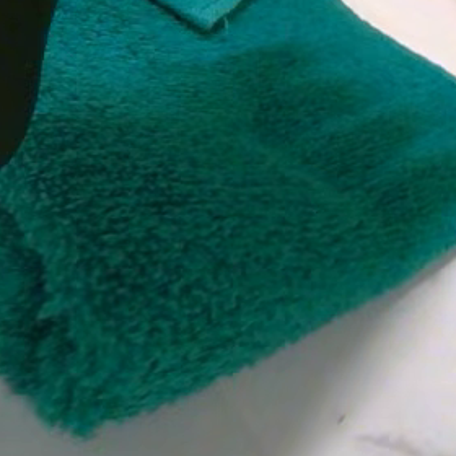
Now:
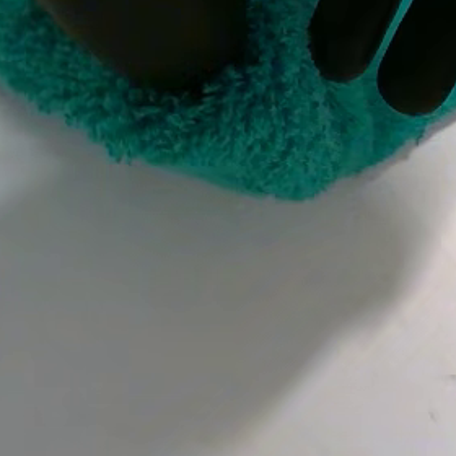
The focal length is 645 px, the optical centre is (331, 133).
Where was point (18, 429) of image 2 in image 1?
out of view
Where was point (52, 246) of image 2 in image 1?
out of view
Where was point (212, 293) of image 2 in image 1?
out of view
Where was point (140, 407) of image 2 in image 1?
out of view
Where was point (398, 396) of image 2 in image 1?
out of view
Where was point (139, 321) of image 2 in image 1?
out of view
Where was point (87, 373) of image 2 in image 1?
out of view
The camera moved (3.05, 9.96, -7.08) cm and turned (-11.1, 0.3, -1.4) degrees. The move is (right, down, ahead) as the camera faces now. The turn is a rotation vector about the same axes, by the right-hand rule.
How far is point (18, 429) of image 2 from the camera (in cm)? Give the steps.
Same point in image 1: out of view, so can't triangulate
Depth: about 11.9 cm
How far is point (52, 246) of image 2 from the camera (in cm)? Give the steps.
Same point in image 1: out of view, so can't triangulate
Depth: about 13.7 cm
